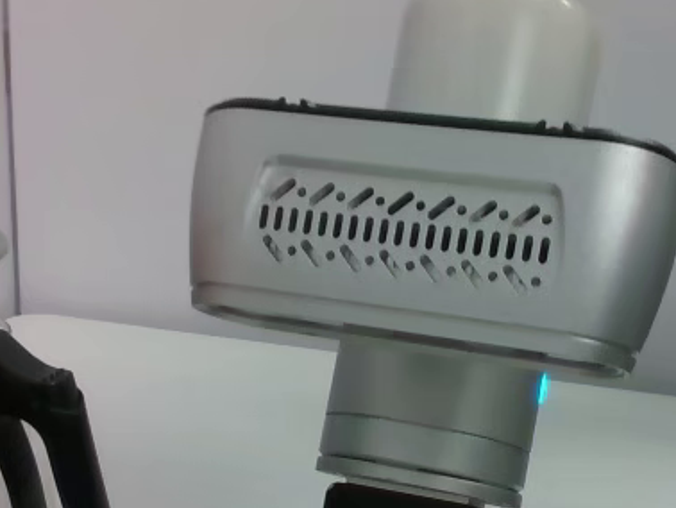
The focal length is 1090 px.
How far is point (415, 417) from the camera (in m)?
0.248
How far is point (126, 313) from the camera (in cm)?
85.1
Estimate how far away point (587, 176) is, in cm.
21.6
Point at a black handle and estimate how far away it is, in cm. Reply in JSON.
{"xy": [38, 394], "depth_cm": 42.1}
